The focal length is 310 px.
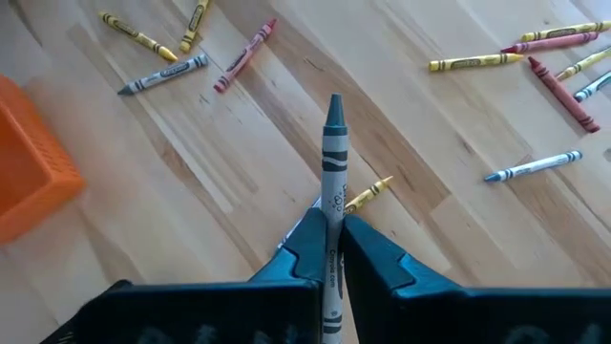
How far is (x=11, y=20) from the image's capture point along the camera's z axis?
1.026 feet

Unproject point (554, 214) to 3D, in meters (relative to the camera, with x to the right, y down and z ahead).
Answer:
(0.226, 0.039, 0.284)

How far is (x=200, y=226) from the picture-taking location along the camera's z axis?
28.6cm

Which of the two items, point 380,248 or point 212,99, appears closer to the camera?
point 380,248

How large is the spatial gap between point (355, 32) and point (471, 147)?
0.159 meters

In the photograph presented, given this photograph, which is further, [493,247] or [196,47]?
[196,47]

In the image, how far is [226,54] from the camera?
1.004 feet

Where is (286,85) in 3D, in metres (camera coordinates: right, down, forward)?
(-0.024, -0.085, 0.302)

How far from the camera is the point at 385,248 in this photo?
0.077 metres

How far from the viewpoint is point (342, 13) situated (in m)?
0.310

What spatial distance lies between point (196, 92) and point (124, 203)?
12.5 cm

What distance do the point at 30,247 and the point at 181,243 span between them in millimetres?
143

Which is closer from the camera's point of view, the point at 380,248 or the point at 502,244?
the point at 380,248

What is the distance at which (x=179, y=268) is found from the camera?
0.282m

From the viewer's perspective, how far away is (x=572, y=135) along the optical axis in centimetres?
29.3

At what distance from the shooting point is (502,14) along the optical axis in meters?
0.308

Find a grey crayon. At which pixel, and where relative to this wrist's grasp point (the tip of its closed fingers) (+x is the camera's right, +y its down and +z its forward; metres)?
(333, 143), offset (-0.004, -0.027, -0.017)

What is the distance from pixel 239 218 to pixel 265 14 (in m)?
0.204
